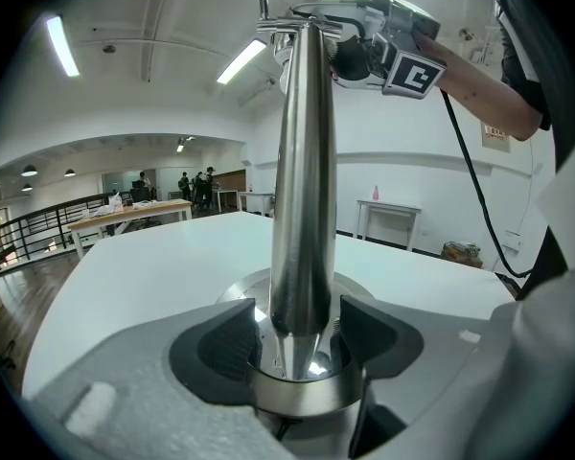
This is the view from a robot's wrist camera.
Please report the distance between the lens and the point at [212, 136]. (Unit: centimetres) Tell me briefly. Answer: The point at [212, 136] lies at roughly 301.6 cm from the camera.
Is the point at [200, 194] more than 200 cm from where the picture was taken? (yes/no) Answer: yes
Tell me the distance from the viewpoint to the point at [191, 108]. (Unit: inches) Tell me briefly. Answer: The point at [191, 108] sits 95.6 in from the camera.
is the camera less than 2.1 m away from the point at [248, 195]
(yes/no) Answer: no
